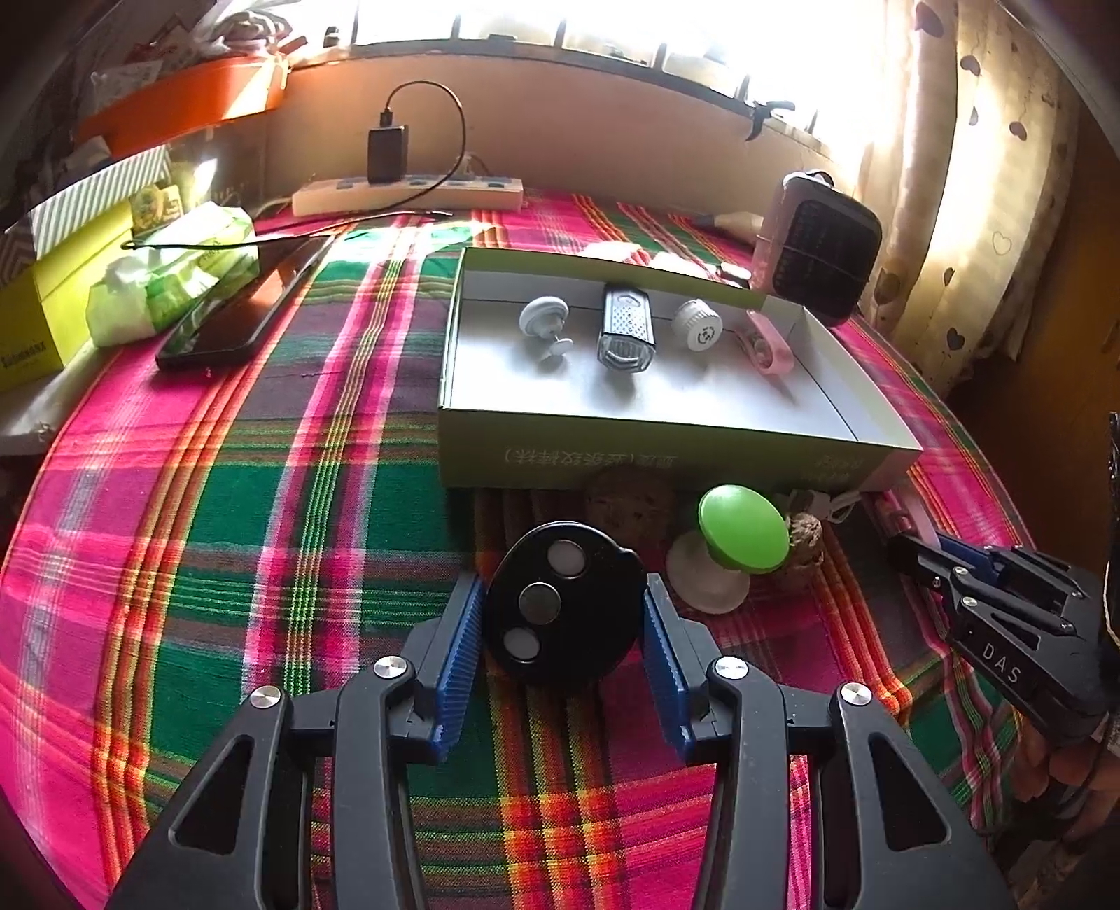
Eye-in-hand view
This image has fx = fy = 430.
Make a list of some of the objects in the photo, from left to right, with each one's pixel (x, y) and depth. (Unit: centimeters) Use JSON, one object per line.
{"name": "black smartphone", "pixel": [226, 330], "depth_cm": 17.9}
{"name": "white power strip", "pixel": [355, 194], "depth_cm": 33.8}
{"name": "white round knob", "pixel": [543, 317], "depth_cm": 20.3}
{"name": "brown round object", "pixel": [634, 505], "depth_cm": 13.3}
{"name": "white round knob", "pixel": [696, 324], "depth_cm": 22.5}
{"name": "pink plastic object", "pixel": [766, 349], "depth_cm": 23.6}
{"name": "brown round object", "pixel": [806, 555], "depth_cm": 12.9}

